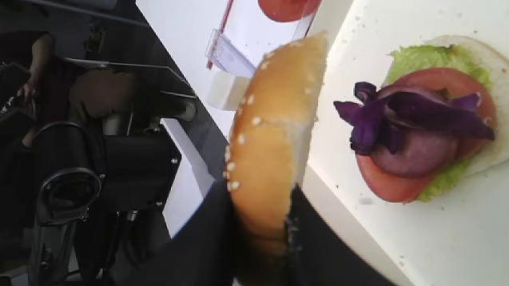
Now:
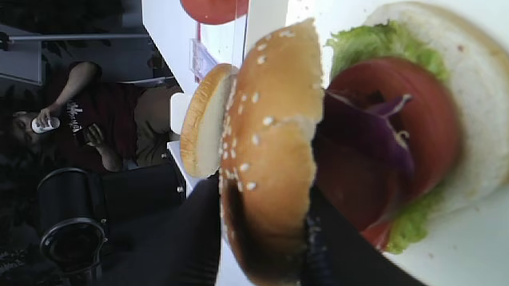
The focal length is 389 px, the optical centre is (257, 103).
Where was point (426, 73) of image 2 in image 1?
[477, 82]
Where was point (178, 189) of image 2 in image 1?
[173, 161]
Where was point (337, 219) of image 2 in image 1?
on the gripper
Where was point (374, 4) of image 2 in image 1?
[429, 33]
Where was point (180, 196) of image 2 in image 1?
[172, 168]
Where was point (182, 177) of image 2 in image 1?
[177, 151]
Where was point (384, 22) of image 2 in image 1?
[447, 46]
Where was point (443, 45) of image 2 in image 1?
[490, 66]
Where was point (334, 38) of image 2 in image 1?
[399, 50]
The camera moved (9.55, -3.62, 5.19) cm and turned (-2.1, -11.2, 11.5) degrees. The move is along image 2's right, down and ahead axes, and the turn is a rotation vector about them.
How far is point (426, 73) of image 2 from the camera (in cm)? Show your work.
In image 1: (477, 82)
Lens distortion: small
Corrected for the turn = (477, 82) rotated by (2.1, 11.2, -11.5) degrees = (580, 5)
Parallax in x = 580 − 426 = 154 px
Pixels from centre = 580 − 257 = 323 px
Depth = (focal length × move right − pixels from centre × move ahead) ÷ parallax = (389 × 9.55 − 323 × 5.19) ÷ 154 = (3714.95 − 1676.37) ÷ 154 = 2038.58 ÷ 154 = 13.2 cm
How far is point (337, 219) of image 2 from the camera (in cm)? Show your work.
In image 1: it moves with the camera, so can't triangulate
Depth ≈ 9.2 cm
